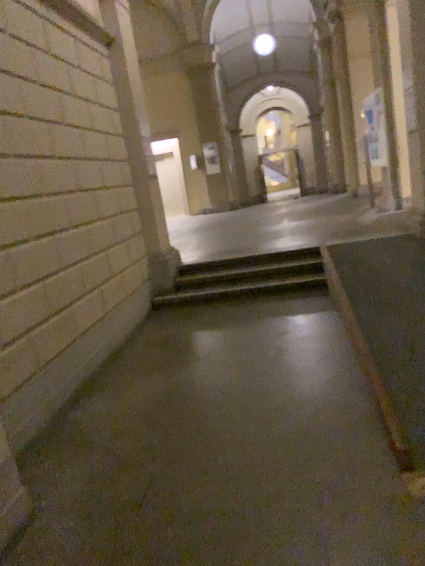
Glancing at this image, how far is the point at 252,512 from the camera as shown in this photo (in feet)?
7.01

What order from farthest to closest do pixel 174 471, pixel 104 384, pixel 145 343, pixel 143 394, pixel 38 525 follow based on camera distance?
pixel 145 343 → pixel 104 384 → pixel 143 394 → pixel 174 471 → pixel 38 525

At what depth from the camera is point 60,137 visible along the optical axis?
13.3ft

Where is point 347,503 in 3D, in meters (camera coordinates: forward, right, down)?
(2.12, 0.56, 0.92)

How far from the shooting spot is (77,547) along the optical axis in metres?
2.10

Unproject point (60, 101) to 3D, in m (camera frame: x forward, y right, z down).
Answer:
(4.16, -1.25, -1.49)

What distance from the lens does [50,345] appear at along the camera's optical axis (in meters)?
3.47

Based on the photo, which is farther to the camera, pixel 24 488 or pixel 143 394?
pixel 143 394

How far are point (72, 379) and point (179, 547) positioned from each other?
6.44ft

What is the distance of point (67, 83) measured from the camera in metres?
4.37

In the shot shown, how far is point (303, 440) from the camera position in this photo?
8.70 ft

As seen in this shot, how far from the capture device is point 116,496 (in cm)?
241

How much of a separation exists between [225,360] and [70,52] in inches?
120

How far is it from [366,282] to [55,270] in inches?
109

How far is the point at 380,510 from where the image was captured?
80.6 inches

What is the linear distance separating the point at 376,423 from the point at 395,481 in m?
0.49

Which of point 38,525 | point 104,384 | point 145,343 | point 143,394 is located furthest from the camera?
point 145,343

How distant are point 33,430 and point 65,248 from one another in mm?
1419

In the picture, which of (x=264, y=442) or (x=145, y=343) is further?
(x=145, y=343)

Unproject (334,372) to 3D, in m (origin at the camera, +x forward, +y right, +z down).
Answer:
(3.44, 0.83, 0.61)

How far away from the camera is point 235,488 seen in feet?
7.61

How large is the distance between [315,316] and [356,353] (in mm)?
1336
